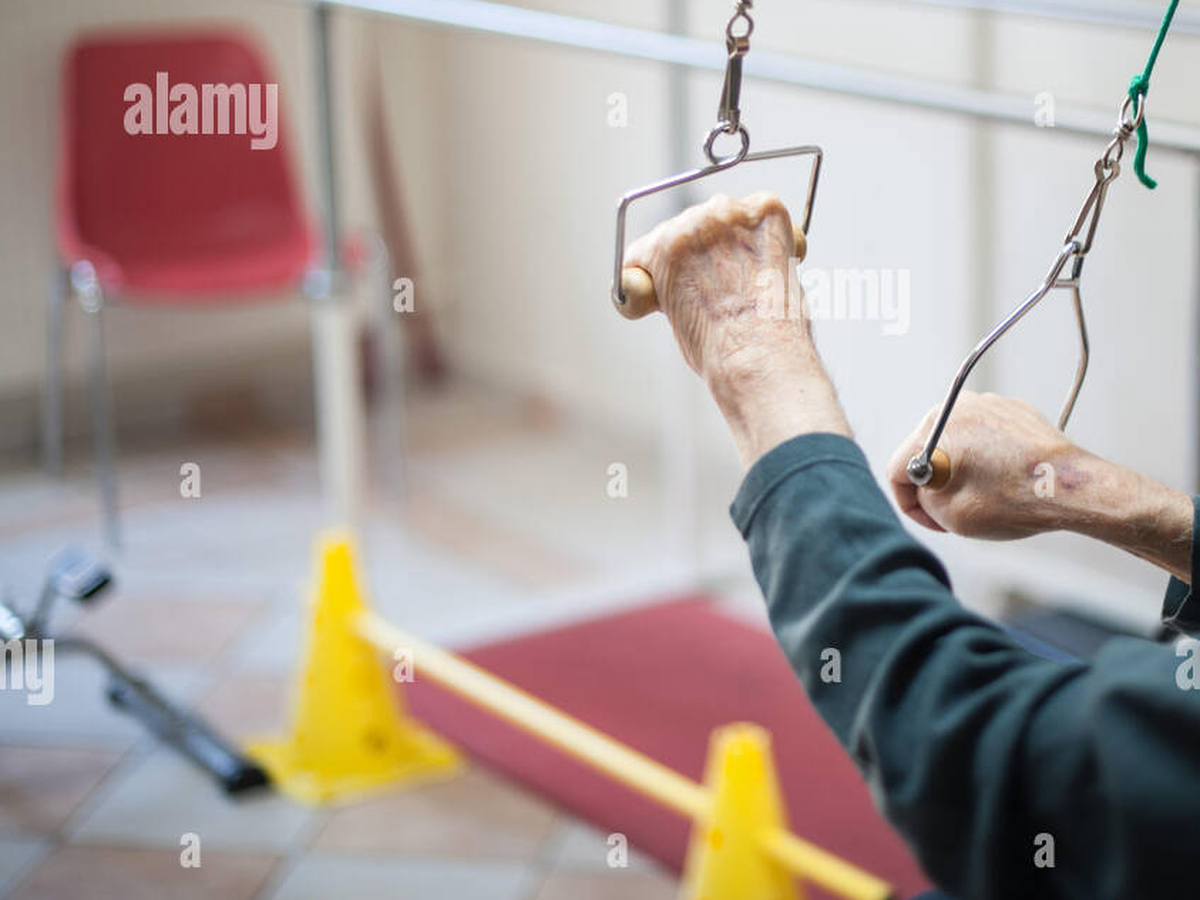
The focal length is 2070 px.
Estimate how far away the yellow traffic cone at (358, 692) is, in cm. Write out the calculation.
Endpoints: (327, 537), (444, 773)
Physical size ≈ 36.4 cm
Size in the image = √((444 − 327)² + (773 − 537)²) = 263 px
Distance from the camera = focal length × physical size ÷ size in the image = 2070 × 36.4 ÷ 263 = 286.5 cm
